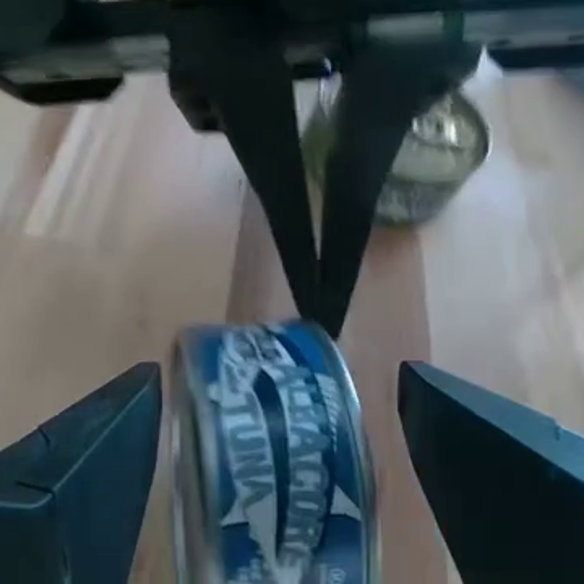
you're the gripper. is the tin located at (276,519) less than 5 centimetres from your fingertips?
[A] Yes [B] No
A
